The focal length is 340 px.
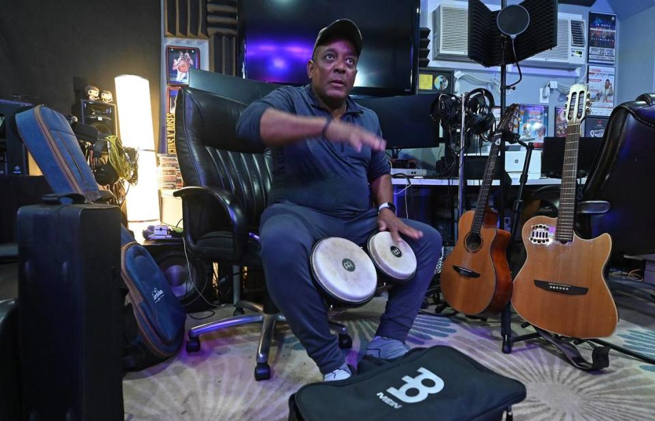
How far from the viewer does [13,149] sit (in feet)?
8.03

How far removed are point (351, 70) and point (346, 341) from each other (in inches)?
49.5

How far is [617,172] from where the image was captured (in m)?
1.54

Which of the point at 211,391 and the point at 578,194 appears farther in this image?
the point at 578,194

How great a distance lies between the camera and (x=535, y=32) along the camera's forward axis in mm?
2018

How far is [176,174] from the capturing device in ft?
9.68

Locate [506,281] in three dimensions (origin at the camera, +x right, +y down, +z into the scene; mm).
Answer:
(892, 354, 1710)

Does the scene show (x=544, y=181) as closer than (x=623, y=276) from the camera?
Yes

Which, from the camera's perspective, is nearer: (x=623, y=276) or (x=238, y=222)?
(x=238, y=222)

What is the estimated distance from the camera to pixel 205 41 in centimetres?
334

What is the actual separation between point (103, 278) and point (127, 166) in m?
1.84

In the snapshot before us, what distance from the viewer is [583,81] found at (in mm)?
3922

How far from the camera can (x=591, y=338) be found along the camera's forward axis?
145cm

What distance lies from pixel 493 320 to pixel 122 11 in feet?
13.1

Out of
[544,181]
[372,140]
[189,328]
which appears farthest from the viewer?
[544,181]

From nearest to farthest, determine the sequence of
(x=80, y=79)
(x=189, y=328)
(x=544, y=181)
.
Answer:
(x=189, y=328) < (x=544, y=181) < (x=80, y=79)

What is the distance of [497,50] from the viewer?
2201 mm

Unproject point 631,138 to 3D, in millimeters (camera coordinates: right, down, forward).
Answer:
(1327, -313, 1498)

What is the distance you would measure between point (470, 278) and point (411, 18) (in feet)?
8.30

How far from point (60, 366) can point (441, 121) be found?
96.2 inches

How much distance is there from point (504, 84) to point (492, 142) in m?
0.41

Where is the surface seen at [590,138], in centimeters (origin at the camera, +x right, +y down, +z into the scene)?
(219, -60, 285)

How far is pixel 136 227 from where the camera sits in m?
2.75
